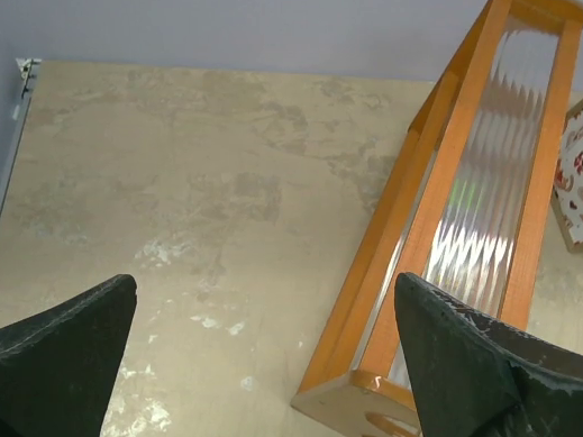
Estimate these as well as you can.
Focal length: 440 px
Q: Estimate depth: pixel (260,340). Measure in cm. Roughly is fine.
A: 58 cm.
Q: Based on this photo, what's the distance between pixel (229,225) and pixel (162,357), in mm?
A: 202 mm.
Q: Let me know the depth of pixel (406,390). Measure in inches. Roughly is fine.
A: 11 in.
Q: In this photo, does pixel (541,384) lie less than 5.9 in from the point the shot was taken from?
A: Yes.
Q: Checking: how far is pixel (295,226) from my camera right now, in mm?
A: 657 mm.
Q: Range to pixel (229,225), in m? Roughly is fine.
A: 0.64 m.
